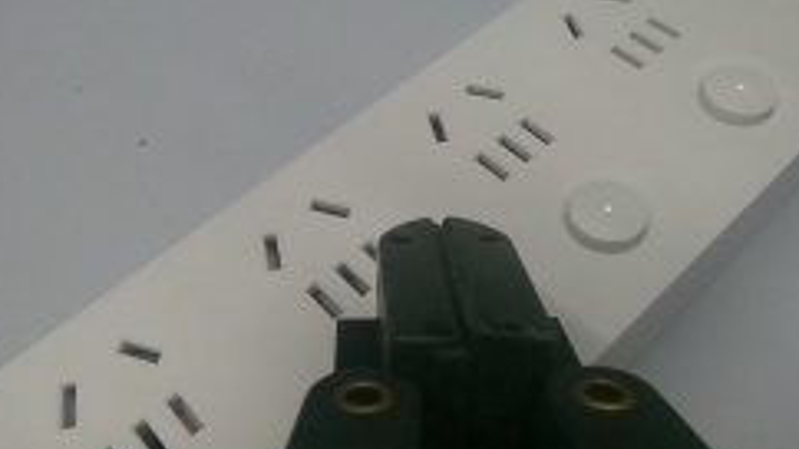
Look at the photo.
After rotating the image 180 degrees, would the power strip be shown higher than the button near (x=605, y=209)?
(A) yes
(B) no
Answer: B
If you crop this photo a little at a time from the top edge, which of the button near (x=605, y=209) or the power strip gets cut off first?
(A) the power strip
(B) the button
Answer: A
